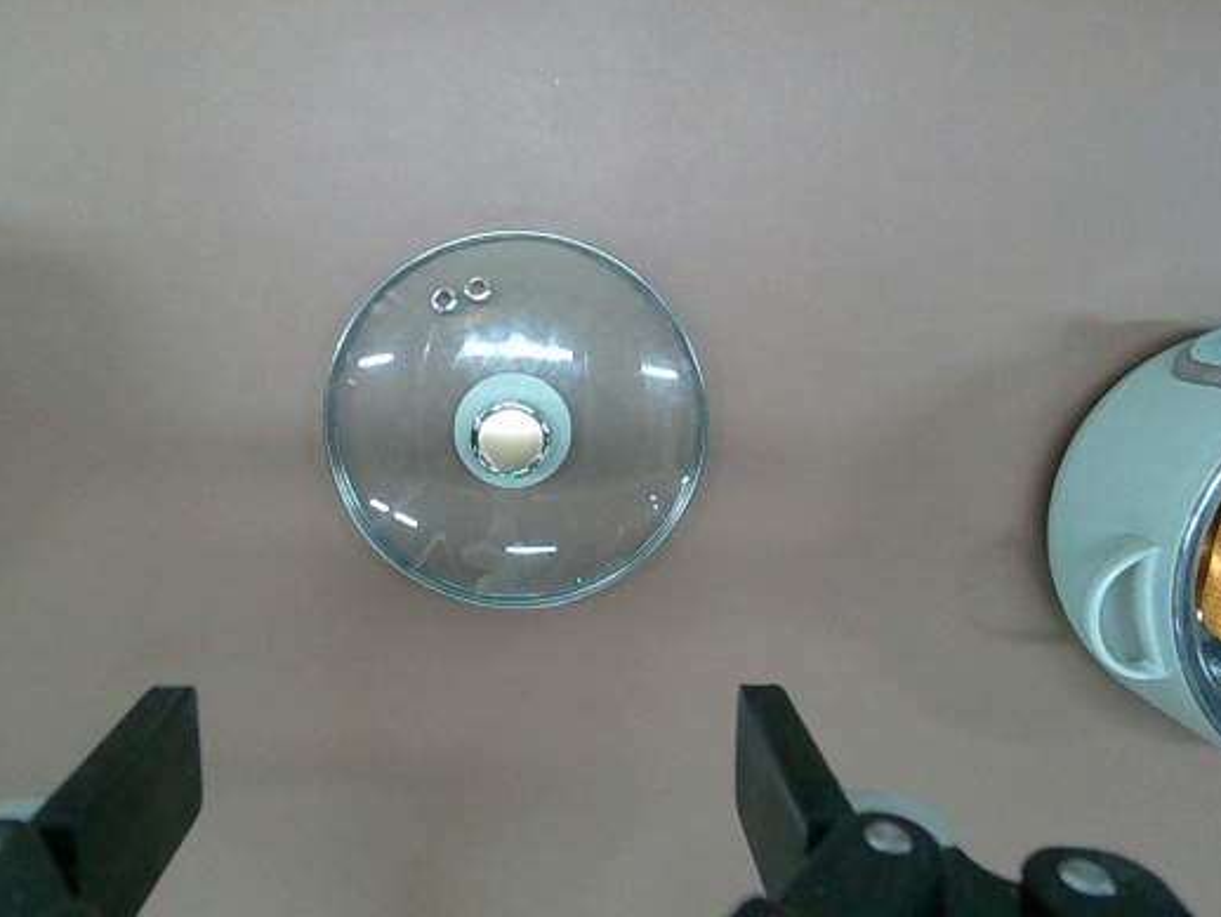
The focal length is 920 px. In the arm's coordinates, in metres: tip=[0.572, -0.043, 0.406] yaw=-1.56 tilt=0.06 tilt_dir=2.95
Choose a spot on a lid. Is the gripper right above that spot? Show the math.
Lid: pixel (517, 385)
Going straight down, the gripper lands at: (519, 371)
Gap right in the image ≈ -0.002 m
Gap up in the image ≈ -0.007 m
Image right, in the arm's axes = (cos(yaw), sin(yaw)) = (cos(-1.56), sin(-1.56)) = (0.011, -1.000)
Image up, in the arm's axes = (-sin(yaw), cos(yaw)) = (1.000, 0.011)
Move = gap right × image right + gap up × image up = -0.002 × (0.011, -1.000) + (-0.007) × (1.000, 0.011) = (-0.007, 0.002) m
Goal = tip + move = (0.572, -0.043) + (-0.007, 0.002) = (0.565, -0.041) m
Length of the move = √((-0.007)² + 0.002²) = 0.007 m
Lined up (within 0.02 m)? 0.007 < 0.02, so yes
